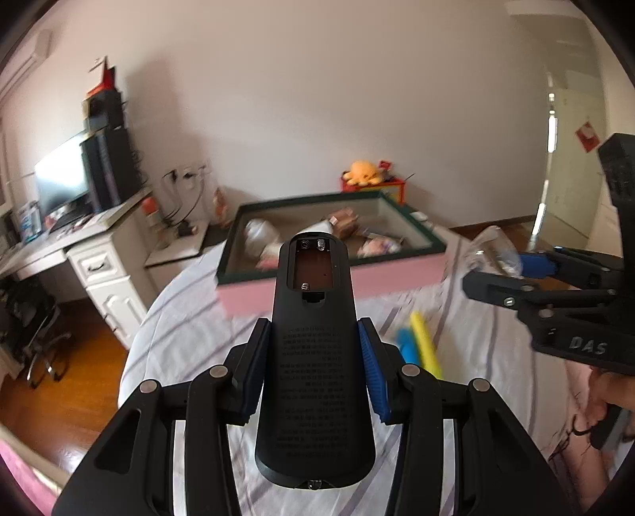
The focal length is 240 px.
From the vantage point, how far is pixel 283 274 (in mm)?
132

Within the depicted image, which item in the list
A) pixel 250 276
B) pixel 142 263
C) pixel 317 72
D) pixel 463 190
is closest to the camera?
pixel 250 276

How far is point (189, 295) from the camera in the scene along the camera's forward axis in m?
0.310

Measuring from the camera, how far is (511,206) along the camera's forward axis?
6.172 feet

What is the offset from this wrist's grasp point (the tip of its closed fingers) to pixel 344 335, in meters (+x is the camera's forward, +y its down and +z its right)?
(-0.029, -0.003, 0.014)

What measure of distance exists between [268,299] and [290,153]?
1172 mm

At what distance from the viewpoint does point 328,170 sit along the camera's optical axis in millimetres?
1349

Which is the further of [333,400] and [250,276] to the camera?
[250,276]

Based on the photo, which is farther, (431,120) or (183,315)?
(431,120)

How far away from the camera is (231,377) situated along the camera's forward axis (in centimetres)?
7.2

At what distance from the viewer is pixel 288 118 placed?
1.147 m

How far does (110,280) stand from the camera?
0.786 meters

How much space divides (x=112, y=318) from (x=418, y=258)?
129.3 cm

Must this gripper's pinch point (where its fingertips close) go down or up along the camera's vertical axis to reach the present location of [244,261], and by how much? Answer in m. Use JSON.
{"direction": "up", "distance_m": 0.035}

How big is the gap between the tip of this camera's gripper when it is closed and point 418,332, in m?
0.137

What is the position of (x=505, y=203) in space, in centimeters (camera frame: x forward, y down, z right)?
(183.3, -58.2, 194.2)

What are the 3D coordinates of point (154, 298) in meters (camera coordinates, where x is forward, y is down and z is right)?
(1.022, 0.182, -0.777)

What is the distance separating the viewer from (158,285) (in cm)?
103.8

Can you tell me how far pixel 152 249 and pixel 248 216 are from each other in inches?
35.86

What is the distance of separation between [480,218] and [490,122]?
890 millimetres

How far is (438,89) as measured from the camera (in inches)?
46.77

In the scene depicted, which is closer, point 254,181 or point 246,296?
point 246,296

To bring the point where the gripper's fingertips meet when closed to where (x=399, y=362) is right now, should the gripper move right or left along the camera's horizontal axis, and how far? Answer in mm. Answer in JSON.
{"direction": "right", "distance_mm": 32}

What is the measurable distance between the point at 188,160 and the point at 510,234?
2786 mm

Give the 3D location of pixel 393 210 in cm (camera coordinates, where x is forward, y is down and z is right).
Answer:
(41.5, -9.0, 14.5)

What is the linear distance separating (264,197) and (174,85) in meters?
0.850

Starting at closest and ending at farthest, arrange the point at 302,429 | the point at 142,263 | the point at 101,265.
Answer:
the point at 302,429 < the point at 101,265 < the point at 142,263
